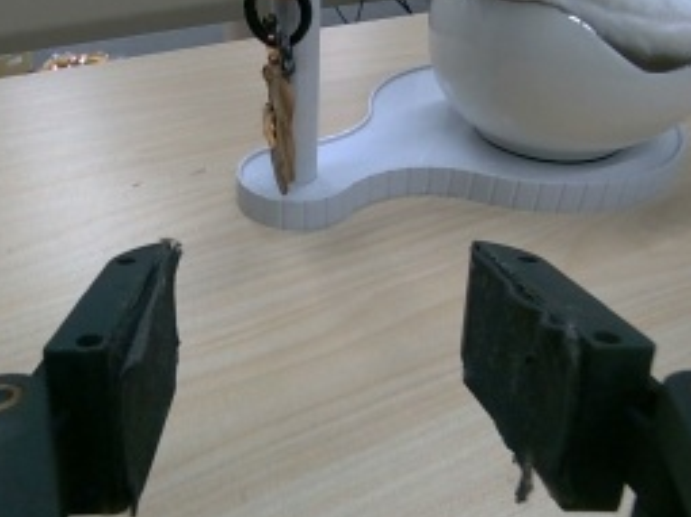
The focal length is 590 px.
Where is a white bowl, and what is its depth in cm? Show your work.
Position in the image: (554, 96)
Edge pixels: (431, 36), (676, 122)
Size in the image = sqrt((676 - 431)**2 + (122 - 36)**2) = 260 px
Actual size ~ 11.3 cm
Depth = focal length * actual size / size in the image = 590 * 11.3 / 260 = 25.6 cm
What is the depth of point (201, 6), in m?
1.46
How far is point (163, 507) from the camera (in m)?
0.16
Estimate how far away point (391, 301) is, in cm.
22.3
